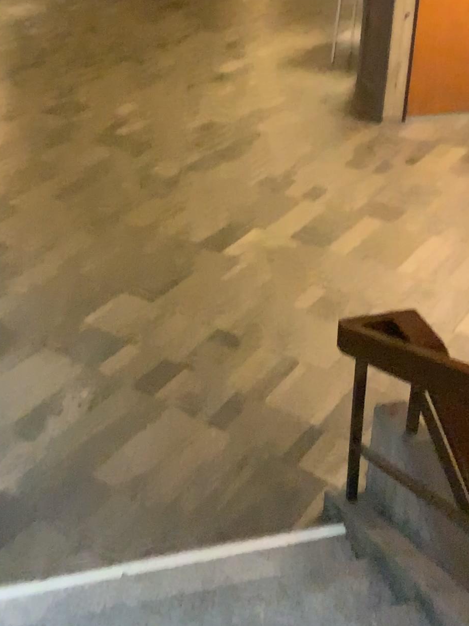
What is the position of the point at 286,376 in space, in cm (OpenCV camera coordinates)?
(28, 34, 445)

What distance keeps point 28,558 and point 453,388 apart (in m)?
1.96

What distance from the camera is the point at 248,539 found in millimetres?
3477

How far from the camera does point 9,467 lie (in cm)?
383

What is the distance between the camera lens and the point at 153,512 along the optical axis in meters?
3.61

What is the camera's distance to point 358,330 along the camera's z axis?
3.13m

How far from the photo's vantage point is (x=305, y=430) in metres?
4.10

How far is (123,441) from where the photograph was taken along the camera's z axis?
4.00 metres

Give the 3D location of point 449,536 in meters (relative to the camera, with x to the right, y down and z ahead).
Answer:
(0.79, 0.82, 3.13)

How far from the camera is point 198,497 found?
369 centimetres

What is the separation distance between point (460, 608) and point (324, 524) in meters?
0.98

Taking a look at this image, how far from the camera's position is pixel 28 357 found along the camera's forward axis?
4563mm

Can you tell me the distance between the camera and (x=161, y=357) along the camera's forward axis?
459 centimetres

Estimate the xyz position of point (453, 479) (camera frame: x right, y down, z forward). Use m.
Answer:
(0.82, 0.62, 3.13)
